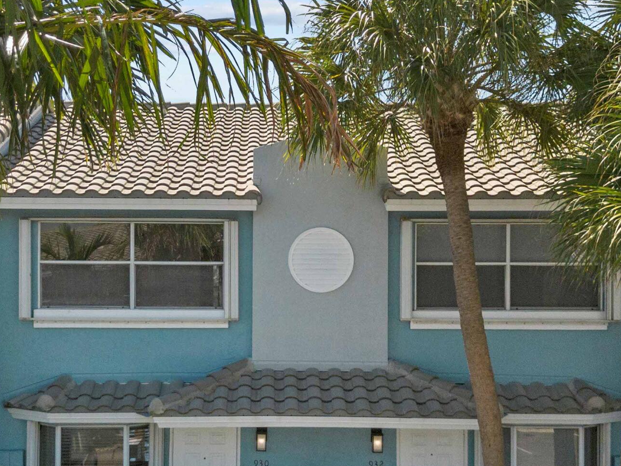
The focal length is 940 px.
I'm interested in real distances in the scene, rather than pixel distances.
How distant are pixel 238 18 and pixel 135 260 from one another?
27.7ft

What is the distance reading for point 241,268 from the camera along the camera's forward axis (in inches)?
550

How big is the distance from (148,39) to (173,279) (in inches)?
311

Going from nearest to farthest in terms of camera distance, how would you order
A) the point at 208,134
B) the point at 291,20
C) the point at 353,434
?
1. the point at 291,20
2. the point at 353,434
3. the point at 208,134

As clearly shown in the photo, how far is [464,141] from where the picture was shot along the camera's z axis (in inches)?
432

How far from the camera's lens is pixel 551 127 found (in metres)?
10.9

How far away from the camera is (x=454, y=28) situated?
9756 millimetres

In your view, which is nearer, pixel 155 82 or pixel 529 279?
pixel 155 82

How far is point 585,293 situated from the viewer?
14259mm

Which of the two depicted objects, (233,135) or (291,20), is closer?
(291,20)

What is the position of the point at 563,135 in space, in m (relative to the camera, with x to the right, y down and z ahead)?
(2.79, -1.06, 10.72)

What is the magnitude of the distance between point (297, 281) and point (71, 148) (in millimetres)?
4390

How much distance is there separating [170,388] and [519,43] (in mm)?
6806

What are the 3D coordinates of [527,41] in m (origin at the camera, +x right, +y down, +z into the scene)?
(2.19, -1.92, 9.87)

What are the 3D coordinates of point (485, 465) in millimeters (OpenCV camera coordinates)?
(2041, 2717, 10886)

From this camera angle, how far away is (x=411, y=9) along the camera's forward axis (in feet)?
32.0

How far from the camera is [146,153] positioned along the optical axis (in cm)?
1563

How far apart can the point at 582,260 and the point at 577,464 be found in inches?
211

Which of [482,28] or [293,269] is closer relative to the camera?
[482,28]

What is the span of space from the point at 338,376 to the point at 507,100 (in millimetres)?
4836

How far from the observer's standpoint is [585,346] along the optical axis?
45.8 ft

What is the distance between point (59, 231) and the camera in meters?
13.9

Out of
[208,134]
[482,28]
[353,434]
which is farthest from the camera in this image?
[208,134]
